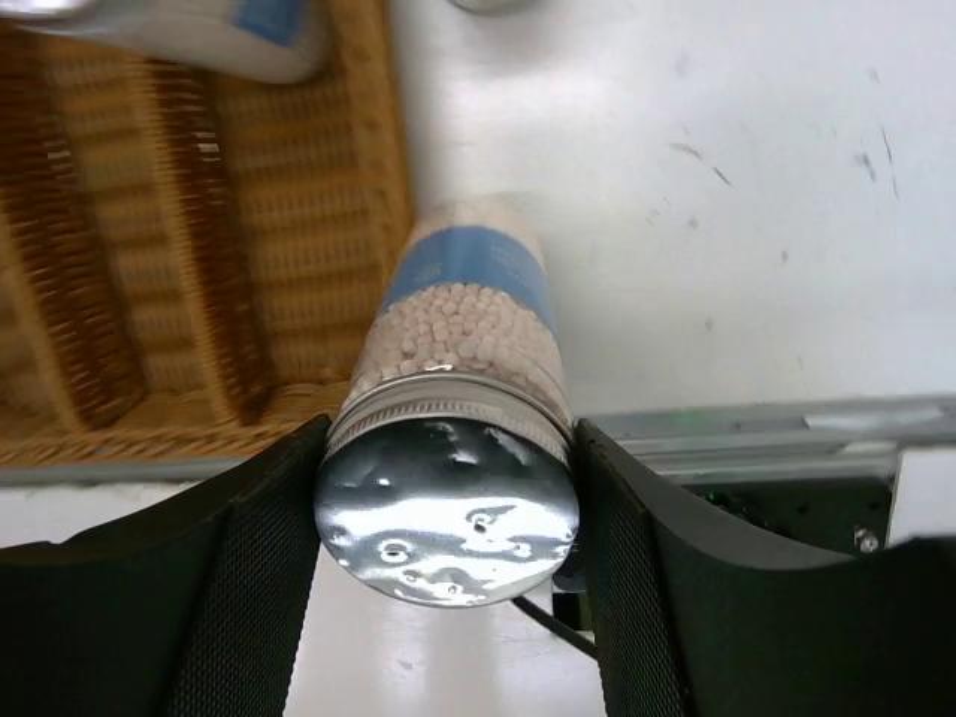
The approach depth from the fingertips to the wicker tray at (203, 227) is about fourteen centimetres.
Laterally, the wicker tray at (203, 227) lies away from the gripper tips by thirteen centimetres to the left.
